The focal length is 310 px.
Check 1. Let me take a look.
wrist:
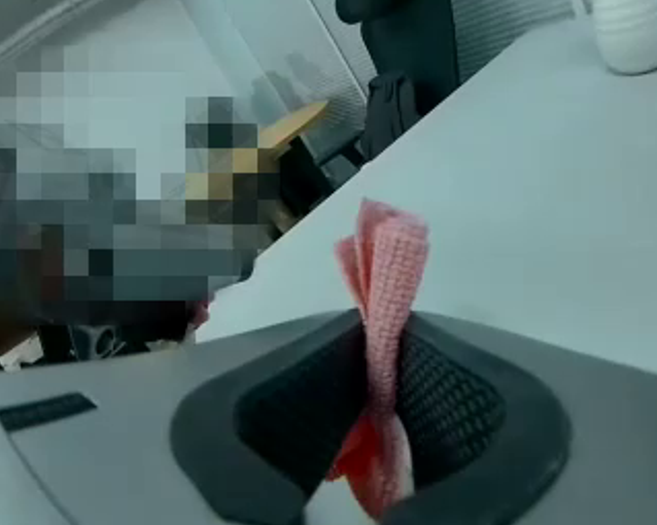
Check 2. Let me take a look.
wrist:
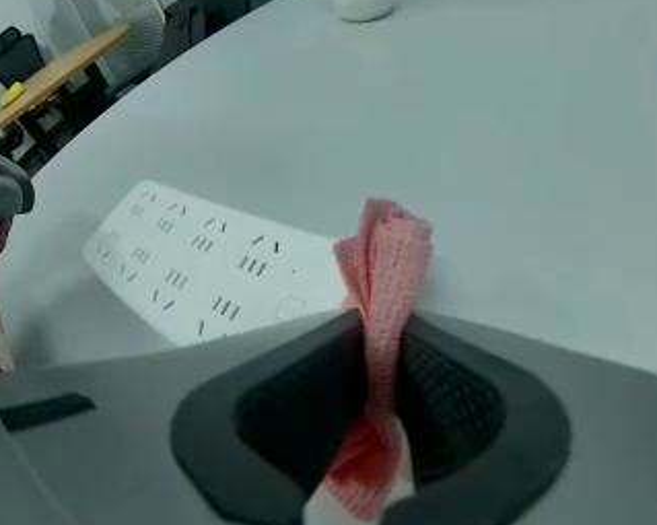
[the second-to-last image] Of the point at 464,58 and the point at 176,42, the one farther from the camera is the point at 176,42.
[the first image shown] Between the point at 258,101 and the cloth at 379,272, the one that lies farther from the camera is the point at 258,101.
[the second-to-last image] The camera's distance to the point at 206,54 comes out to 300 cm.
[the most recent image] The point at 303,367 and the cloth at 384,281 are 3 cm apart.
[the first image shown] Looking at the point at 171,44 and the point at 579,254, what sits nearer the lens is the point at 579,254.
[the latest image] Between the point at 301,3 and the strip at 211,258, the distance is 64 cm.
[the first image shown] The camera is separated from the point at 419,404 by 10 cm.
